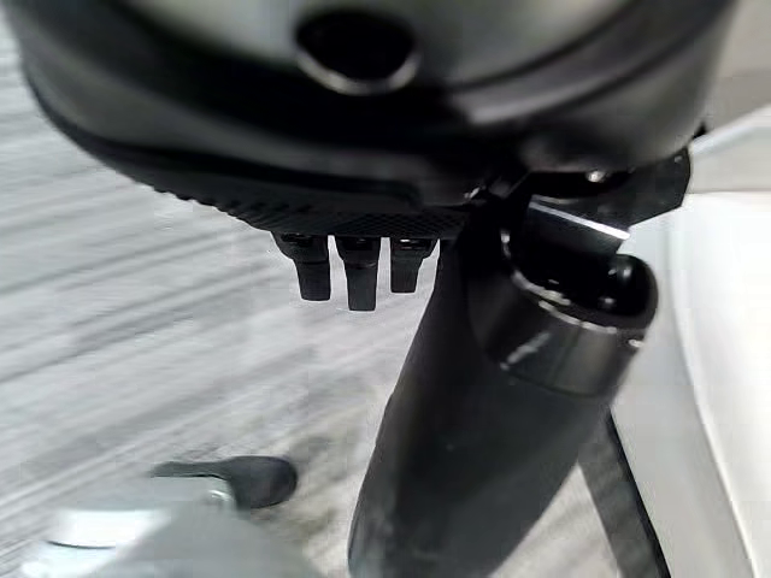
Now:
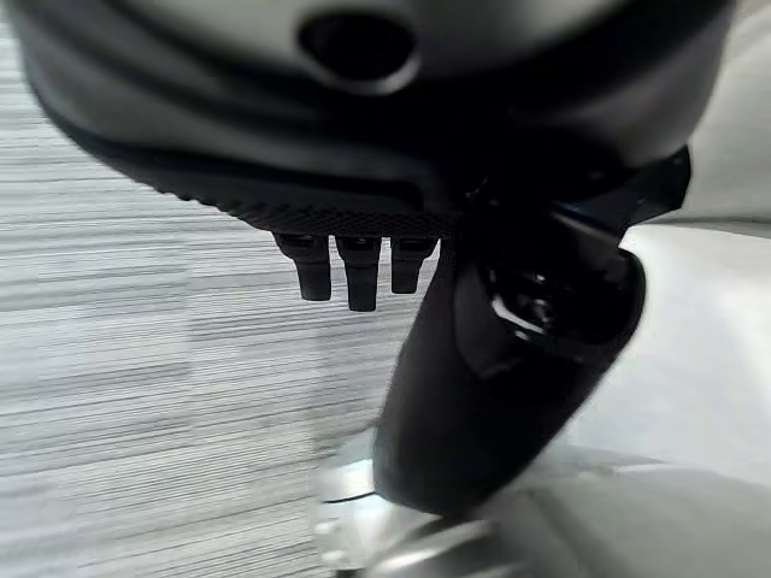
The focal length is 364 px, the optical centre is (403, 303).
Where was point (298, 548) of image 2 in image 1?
hidden
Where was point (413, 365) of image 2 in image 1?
on the gripper
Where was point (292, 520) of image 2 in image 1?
hidden
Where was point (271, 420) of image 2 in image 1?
hidden
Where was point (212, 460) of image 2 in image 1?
[367, 439]
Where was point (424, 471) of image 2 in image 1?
on the gripper
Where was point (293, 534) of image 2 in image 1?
hidden
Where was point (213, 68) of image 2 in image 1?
on the gripper
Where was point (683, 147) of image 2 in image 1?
on the gripper
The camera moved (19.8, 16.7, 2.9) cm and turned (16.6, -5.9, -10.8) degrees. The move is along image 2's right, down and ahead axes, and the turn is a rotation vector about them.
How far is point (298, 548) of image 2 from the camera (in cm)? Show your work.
In image 1: hidden, so can't triangulate
Depth by eye ≈ 48.2 cm
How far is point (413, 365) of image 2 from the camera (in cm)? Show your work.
In image 1: it moves with the camera, so can't triangulate
Depth by eye ≈ 9.2 cm
